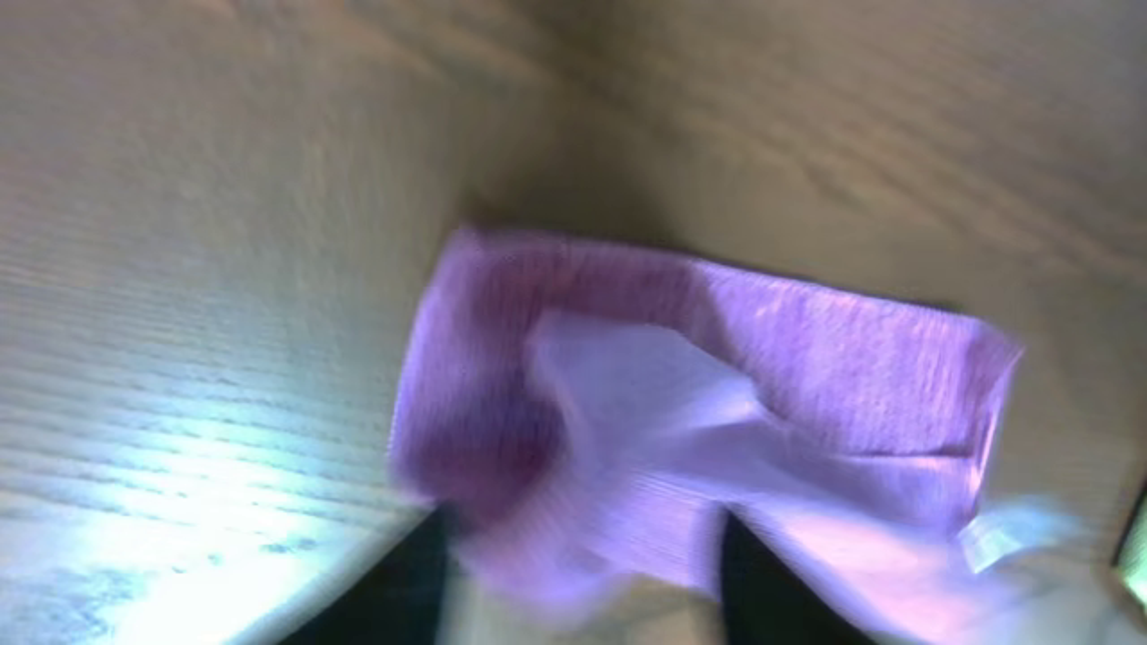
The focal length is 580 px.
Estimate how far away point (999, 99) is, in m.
0.31
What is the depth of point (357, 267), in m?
0.22
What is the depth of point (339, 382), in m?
0.22
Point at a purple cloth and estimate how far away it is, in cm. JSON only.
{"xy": [879, 375], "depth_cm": 29.0}
